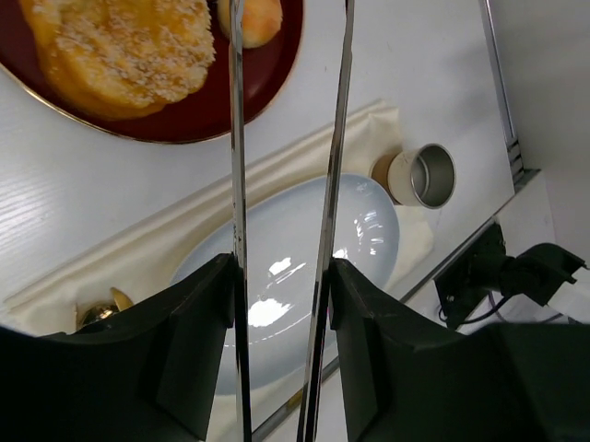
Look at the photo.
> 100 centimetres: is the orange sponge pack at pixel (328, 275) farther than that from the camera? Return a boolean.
not found
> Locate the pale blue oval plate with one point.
(372, 199)
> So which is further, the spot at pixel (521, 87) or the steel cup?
the spot at pixel (521, 87)
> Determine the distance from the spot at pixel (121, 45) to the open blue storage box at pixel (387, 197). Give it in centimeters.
no open blue storage box in view
